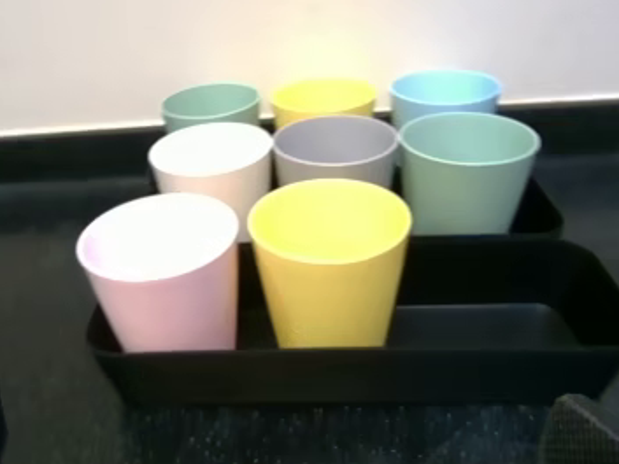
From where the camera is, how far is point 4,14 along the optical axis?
20.10 inches

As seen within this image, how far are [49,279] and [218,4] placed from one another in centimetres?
29.1

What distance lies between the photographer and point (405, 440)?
0.291m

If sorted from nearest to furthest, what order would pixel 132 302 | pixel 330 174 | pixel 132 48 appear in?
pixel 132 302 < pixel 330 174 < pixel 132 48

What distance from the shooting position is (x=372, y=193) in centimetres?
32.7

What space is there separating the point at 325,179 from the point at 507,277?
0.440 feet

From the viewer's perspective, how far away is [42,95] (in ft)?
1.806

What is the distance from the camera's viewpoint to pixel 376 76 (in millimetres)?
563

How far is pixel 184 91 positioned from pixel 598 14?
1.248ft

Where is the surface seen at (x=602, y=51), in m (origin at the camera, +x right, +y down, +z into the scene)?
(0.271, -0.168, 0.564)

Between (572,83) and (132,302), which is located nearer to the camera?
(132,302)

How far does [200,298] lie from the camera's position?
0.275 meters

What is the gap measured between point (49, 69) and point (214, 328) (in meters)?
0.385

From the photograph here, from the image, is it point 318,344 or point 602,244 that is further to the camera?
point 602,244

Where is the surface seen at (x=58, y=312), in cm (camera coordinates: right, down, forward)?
(-17.6, 5.7, 38.1)

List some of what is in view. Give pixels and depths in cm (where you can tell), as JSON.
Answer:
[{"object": "stored cups", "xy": [332, 253]}, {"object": "tray", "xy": [397, 377], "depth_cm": 29.5}]

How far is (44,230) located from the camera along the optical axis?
1.570 feet

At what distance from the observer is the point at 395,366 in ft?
0.948
